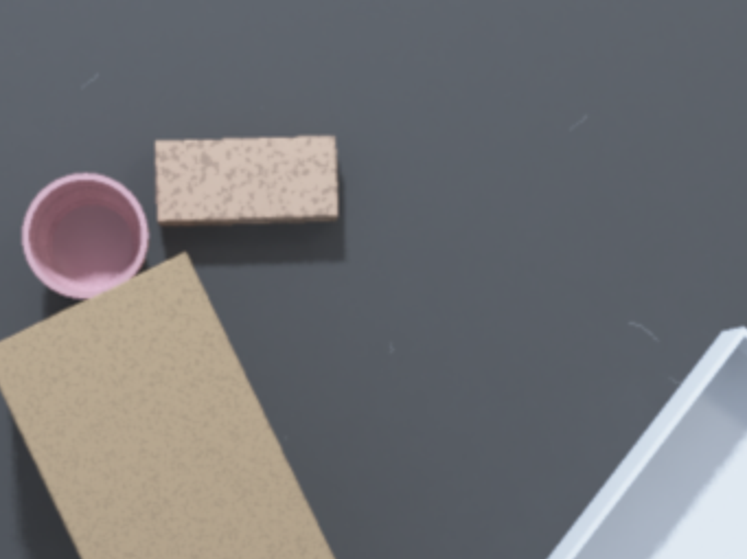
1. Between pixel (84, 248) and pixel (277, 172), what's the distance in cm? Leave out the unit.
10
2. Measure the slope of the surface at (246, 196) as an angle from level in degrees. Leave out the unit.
0
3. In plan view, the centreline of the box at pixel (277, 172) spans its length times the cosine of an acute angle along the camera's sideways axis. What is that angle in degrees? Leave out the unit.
2
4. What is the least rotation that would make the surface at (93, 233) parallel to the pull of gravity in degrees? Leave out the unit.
90
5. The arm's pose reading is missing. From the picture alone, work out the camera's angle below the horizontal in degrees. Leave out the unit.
85
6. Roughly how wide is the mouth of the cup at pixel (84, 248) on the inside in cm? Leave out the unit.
5
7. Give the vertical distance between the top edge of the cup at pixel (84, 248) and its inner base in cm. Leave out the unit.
4
